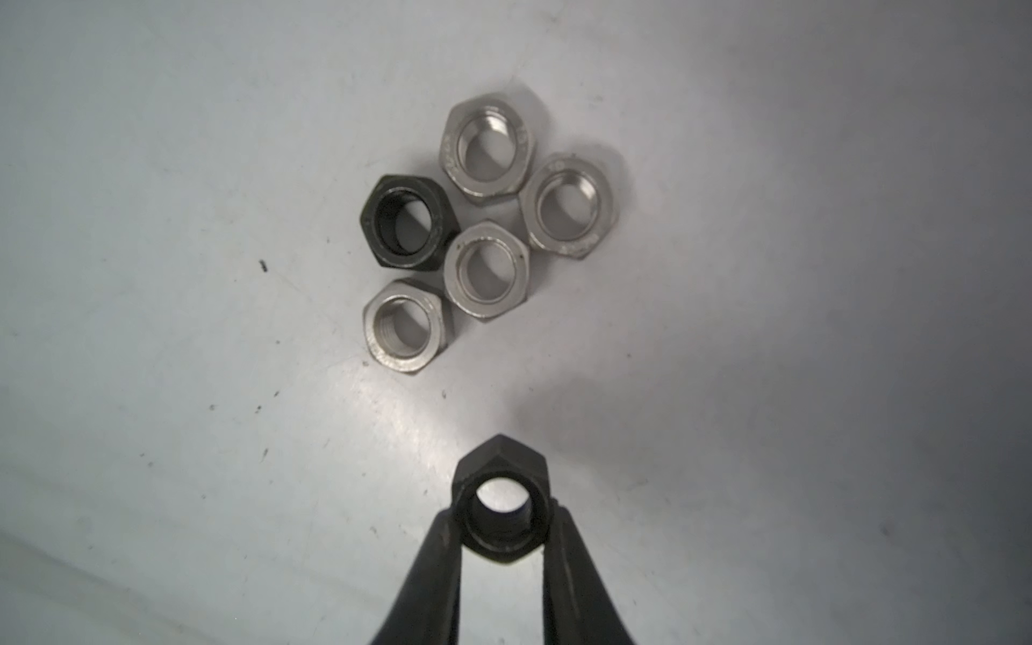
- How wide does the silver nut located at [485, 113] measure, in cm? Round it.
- roughly 2 cm
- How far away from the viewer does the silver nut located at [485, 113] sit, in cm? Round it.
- roughly 9 cm
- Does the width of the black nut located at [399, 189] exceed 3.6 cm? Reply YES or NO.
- NO
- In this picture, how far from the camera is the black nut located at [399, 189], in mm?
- roughly 92 mm
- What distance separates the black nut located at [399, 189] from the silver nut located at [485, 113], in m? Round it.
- roughly 0.03 m
